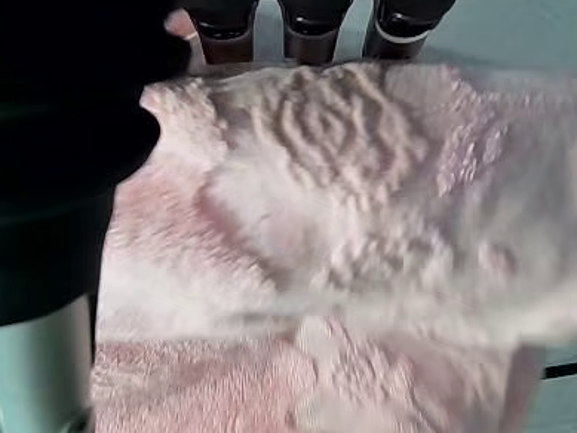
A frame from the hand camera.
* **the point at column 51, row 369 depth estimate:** 0.07 meters.
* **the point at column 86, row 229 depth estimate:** 0.06 meters.
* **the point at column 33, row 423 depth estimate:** 0.07 meters.
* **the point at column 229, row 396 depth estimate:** 0.21 meters.
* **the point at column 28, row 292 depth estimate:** 0.06 meters.
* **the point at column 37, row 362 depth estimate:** 0.07 meters.
